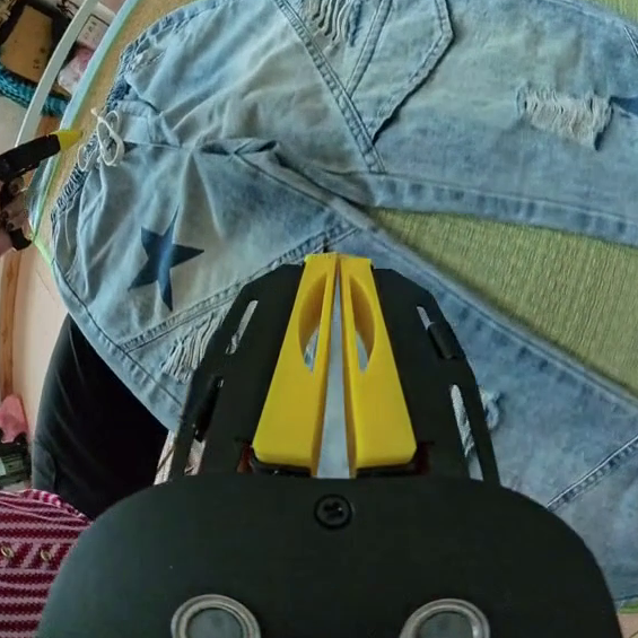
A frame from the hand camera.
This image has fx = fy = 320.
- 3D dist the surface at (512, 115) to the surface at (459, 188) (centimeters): 8
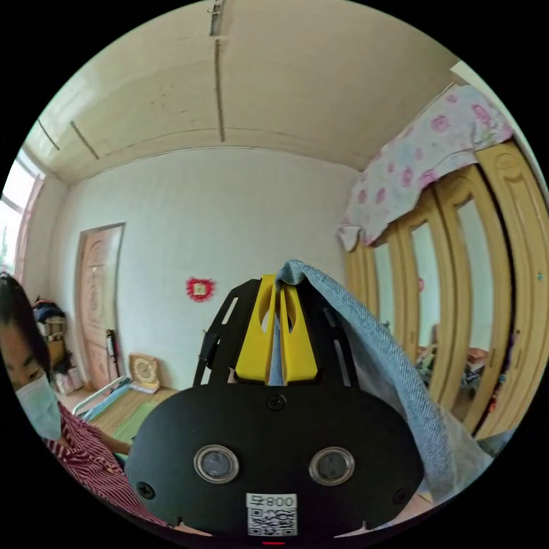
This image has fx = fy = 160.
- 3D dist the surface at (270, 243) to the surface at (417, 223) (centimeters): 104
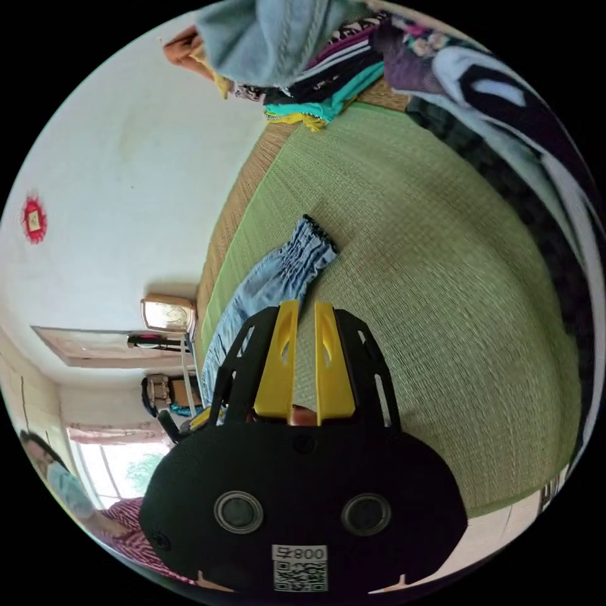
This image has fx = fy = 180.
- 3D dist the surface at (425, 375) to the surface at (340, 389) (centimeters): 13
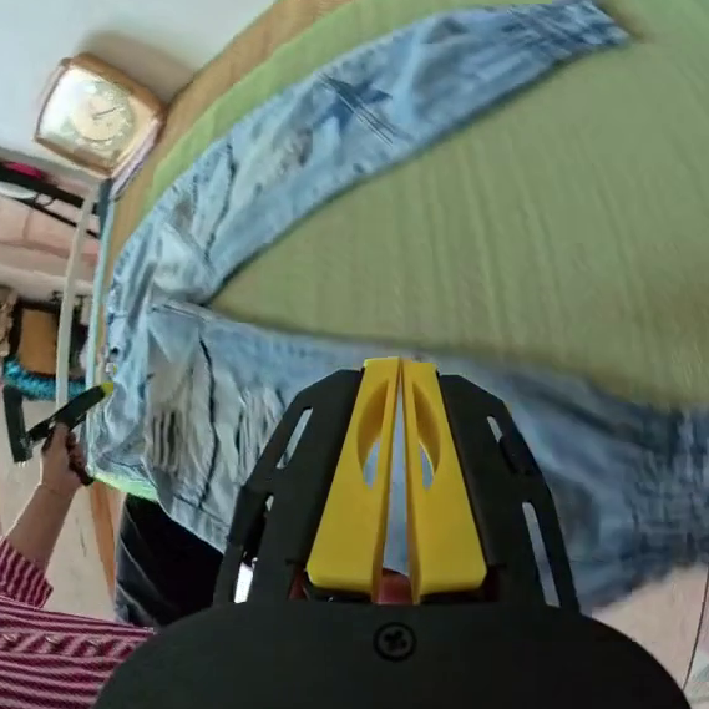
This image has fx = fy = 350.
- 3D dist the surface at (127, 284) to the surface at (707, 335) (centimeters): 90
